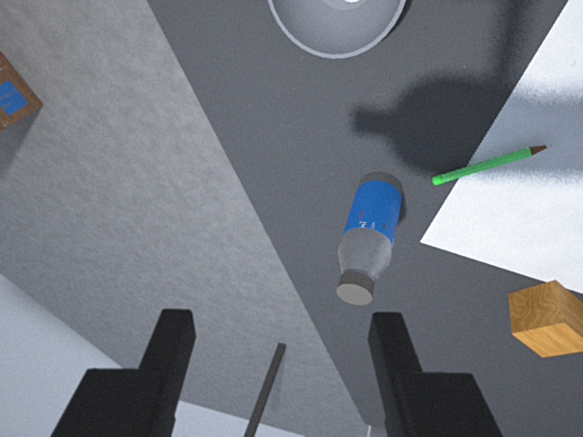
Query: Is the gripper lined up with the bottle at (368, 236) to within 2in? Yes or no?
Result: No
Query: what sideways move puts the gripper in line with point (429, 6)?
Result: Right: 10.5cm
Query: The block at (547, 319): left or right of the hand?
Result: Right
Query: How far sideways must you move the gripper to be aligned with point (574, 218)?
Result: Right: 27.2cm
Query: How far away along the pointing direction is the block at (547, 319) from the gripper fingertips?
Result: 17.7cm
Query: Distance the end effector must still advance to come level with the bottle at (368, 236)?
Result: 16.9cm
